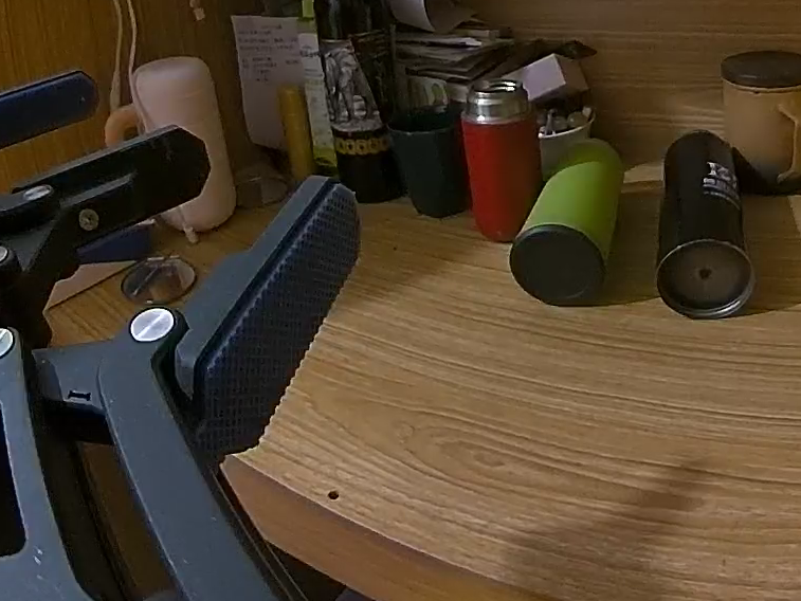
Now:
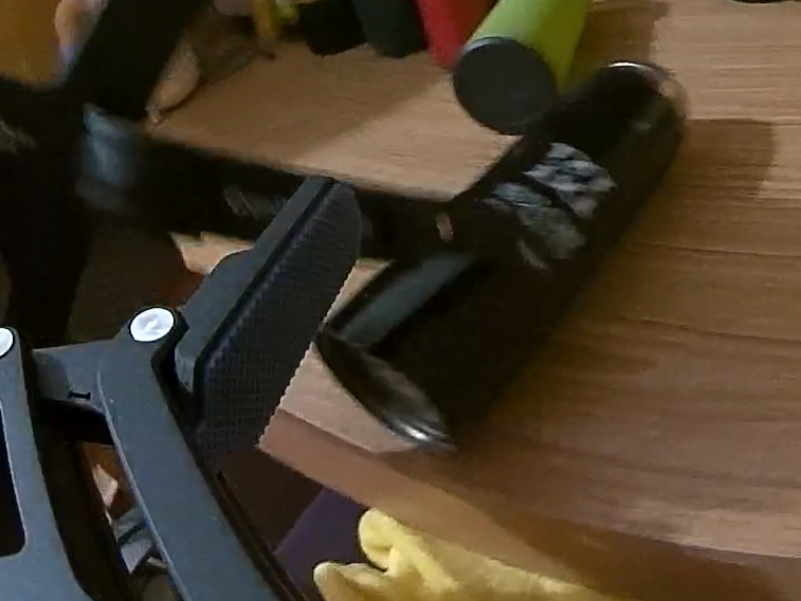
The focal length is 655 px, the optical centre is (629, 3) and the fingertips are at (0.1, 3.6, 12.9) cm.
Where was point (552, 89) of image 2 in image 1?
[600, 272]
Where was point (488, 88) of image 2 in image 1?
[540, 266]
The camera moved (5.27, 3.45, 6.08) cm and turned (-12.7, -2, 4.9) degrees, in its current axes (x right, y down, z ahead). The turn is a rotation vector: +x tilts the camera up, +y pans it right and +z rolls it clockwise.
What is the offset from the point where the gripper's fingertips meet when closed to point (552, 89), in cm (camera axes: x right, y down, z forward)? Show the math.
In image 1: (600, 272)
Lens distortion: large, but it mostly cancels out here
With the camera's turn undone = (600, 272) rotated by (12.7, 2, -4.9) degrees = (640, 115)
Shift in x = 640 − 552 = 88 px
Pixels from centre = 640 − 629 = 11 px
Depth = (focal length × move right − pixels from centre × move ahead) / shift = (655 × 5.27 − 11 × 6.08) / 88 = (3451.85 − 66.88) / 88 = 3384.97 / 88 = 38.5 cm
Right of the camera = (x − centre x) × depth / focal length = (552 − 629) × 38.5 / 655 = -4.5 cm
Down from the camera = (y − centre y) × depth / focal length = (89 − 3) × 38.5 / 655 = 5.1 cm
Offset = (right, down, depth) − fingertips = (-4.5, 5.1, 38.5) − (0.1, 3.6, 12.9) = (-4.6, 1.5, 25.6) cm
Between the fingers? no
